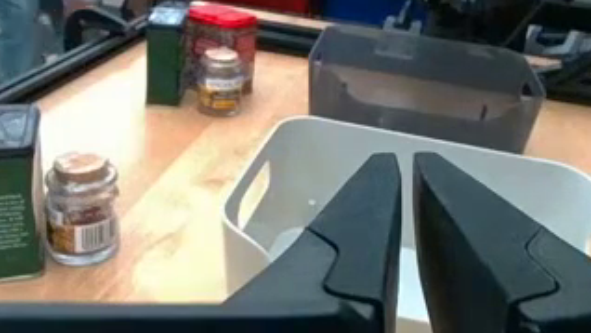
Q1. Give me a length estimate for the round jar at (x=80, y=179).
Options: 66 mm | 134 mm
A1. 66 mm

